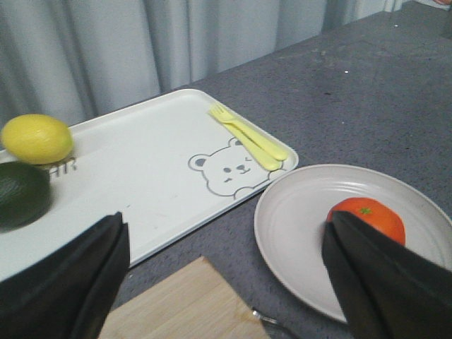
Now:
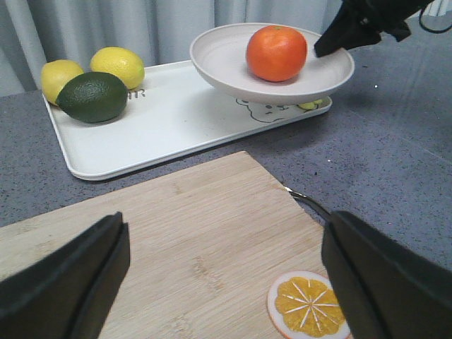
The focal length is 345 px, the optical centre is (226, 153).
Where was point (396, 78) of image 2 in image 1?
[362, 108]
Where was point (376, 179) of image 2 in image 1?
hidden
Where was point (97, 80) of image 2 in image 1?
[4, 180]
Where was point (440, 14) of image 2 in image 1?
[395, 8]
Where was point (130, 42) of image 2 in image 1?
[53, 95]
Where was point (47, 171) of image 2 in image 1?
out of view
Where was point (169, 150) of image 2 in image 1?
hidden
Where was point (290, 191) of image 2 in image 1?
[263, 313]
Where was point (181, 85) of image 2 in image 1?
[122, 146]
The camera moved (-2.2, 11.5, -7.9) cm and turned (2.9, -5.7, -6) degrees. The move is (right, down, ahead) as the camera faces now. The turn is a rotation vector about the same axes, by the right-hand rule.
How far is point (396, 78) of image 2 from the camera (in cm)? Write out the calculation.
Same point in image 1: (362, 108)
Lens distortion: small
With the camera's turn undone = (362, 108) rotated by (-2.9, 5.7, 6) degrees = (406, 141)
Shift in y = 141 − 78 = 63 px
Pixels from centre = 141 − 153 = -12 px
Depth = (focal length × move down − pixels from centre × move ahead) / shift = (345 × 11.5 − (-12) × (-7.9)) / 63 = (3967.5 − 94.8) / 63 = 3872.7 / 63 = 61.5 cm
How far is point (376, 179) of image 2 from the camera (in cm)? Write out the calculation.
Same point in image 1: hidden, so can't triangulate
Estimated depth ≈ 38.5 cm
